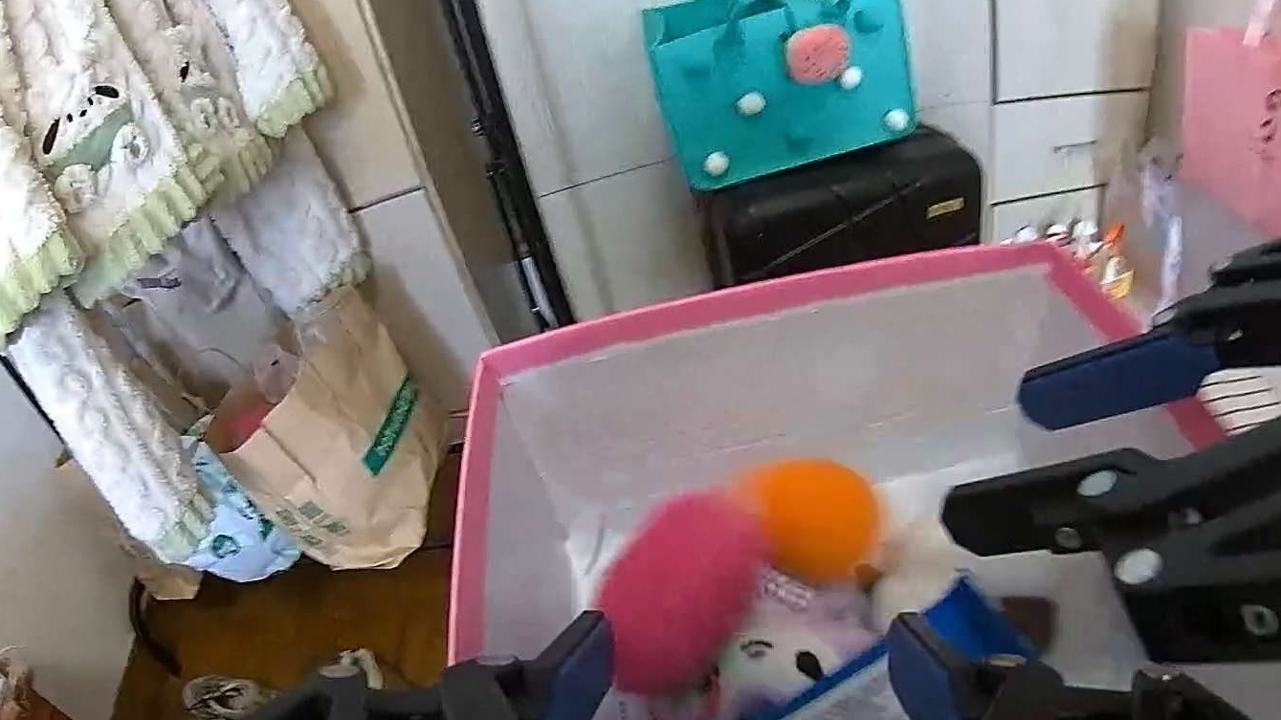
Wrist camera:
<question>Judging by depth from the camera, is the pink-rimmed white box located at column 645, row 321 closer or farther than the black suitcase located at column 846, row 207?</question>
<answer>closer</answer>
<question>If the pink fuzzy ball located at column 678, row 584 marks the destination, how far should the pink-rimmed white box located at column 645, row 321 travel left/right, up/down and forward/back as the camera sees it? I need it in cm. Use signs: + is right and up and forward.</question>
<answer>(1.4, -8.0, -3.0)</answer>
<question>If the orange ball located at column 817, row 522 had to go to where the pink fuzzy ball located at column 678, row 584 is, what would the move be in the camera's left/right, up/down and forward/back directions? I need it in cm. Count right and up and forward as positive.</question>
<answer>(-4.1, -1.6, -2.3)</answer>
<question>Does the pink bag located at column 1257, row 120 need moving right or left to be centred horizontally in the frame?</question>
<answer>left</answer>
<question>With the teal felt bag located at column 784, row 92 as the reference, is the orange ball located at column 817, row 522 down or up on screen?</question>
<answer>down</answer>
